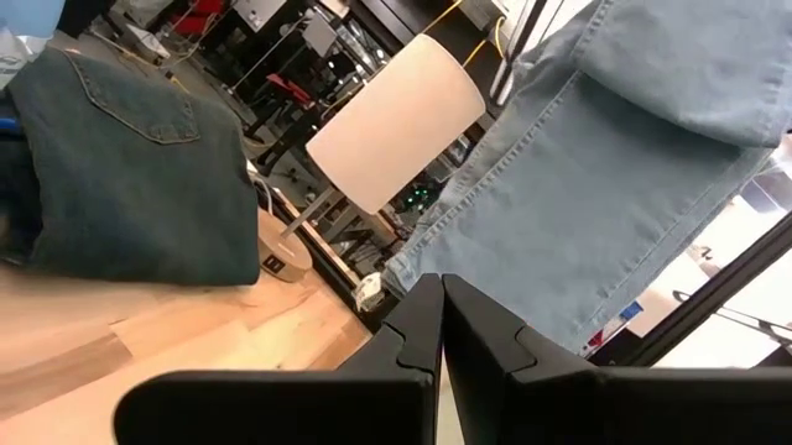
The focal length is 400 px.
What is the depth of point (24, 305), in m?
0.288
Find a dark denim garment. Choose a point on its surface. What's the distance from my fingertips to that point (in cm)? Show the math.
Where the fingertips would meet: at (437, 296), depth ≈ 11.0 cm
Dark denim garment: at (130, 158), depth ≈ 35.9 cm
Forward = object depth - fingertip depth = 35.9 - 11.0 = 24.9 cm
Right of the fingertips ≈ -25.4 cm
Down from the fingertips ≈ -8.0 cm
Total distance = √(forward² + right² + down²) = √(24.9² + (-25.4)² + (-8.0)²) = 36.5 cm
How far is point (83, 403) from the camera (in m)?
0.272
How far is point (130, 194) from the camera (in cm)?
34.7
